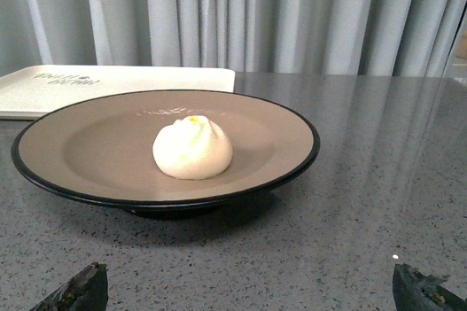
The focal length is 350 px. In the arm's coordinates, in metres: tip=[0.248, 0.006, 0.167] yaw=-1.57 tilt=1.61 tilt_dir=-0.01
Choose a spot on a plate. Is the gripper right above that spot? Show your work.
Plate: pixel (88, 151)
Spot straight below the gripper: below the image
Offset right in the image ≈ -0.108 m
Offset up in the image ≈ 0.186 m
Image right, in the arm's axes = (cos(yaw), sin(yaw)) = (cos(-1.57), sin(-1.57)) = (0.001, -1.000)
Image up, in the arm's axes = (-sin(yaw), cos(yaw)) = (1.000, 0.001)
Move = offset right × image right + offset up × image up = -0.108 × (0.001, -1.000) + 0.186 × (1.000, 0.001) = (0.186, 0.108) m
Target = tip + move = (0.248, 0.006) + (0.186, 0.108) = (0.434, 0.114) m
Distance to move = √(0.186² + 0.108²) = 0.215 m
Lined up (within 0.02 m)? 0.215 ≥ 0.02, so no
